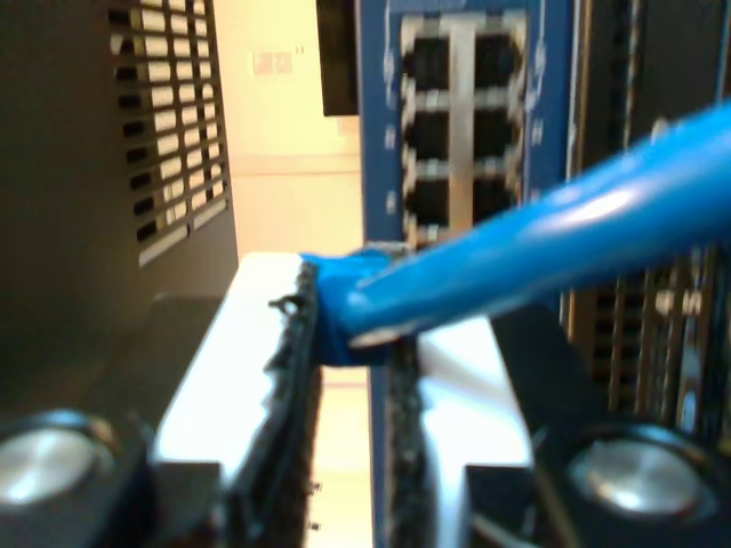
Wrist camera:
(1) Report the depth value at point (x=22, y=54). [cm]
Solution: 30.9 centimeters
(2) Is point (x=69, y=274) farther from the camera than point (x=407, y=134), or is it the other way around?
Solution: point (x=69, y=274)
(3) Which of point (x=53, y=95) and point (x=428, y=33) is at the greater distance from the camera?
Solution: point (x=53, y=95)
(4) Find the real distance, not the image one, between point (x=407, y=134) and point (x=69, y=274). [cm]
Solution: 24.3 centimeters
